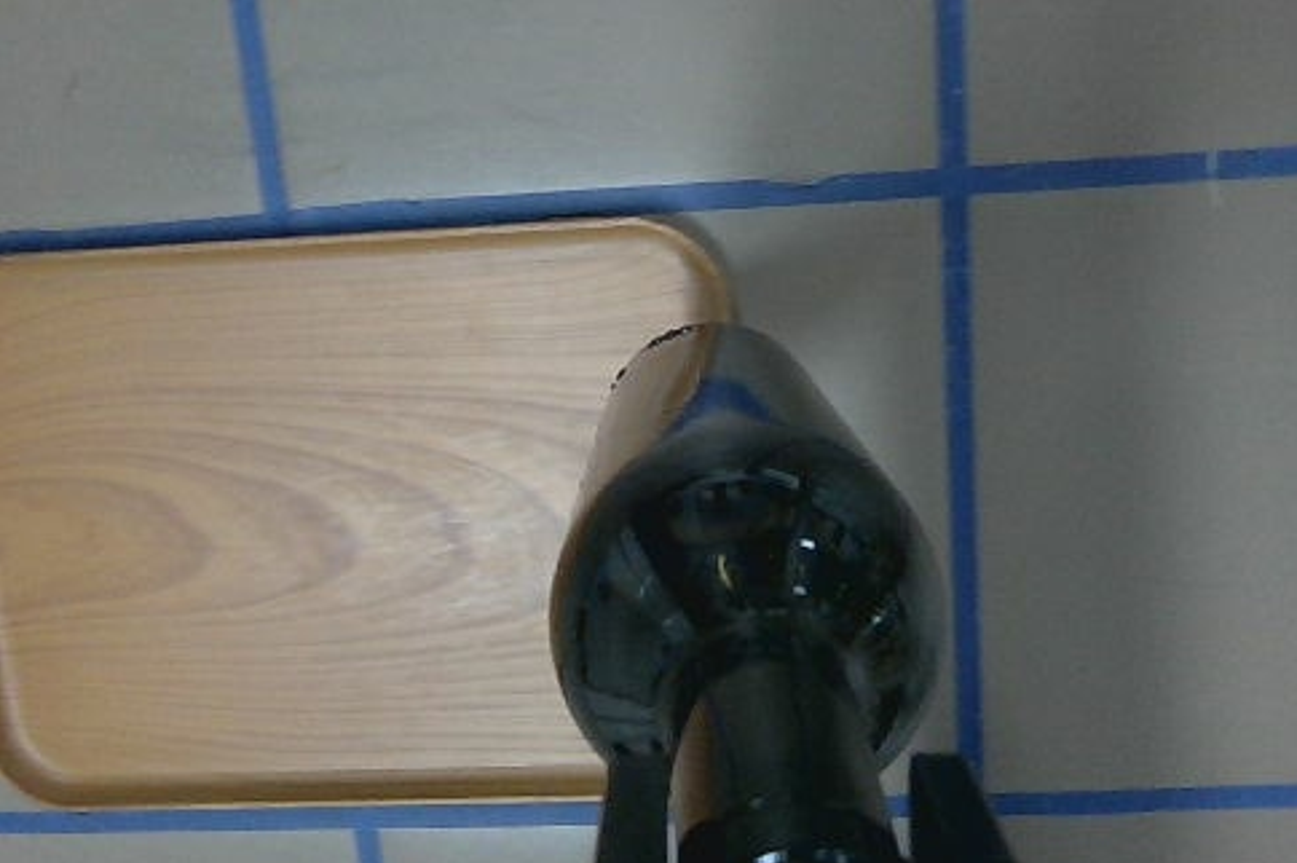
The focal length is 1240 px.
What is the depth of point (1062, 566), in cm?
45.9
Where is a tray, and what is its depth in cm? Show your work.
Position in the image: (258, 483)
Endpoints: (312, 241), (344, 797)
Size in the image = sqrt((344 - 312)^2 + (797 - 241)^2) = 557 px
True size ≈ 22.3 cm
Depth = focal length * true size / size in the image = 1240 * 22.3 / 557 = 49.6 cm
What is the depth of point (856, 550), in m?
0.221
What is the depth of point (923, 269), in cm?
43.8
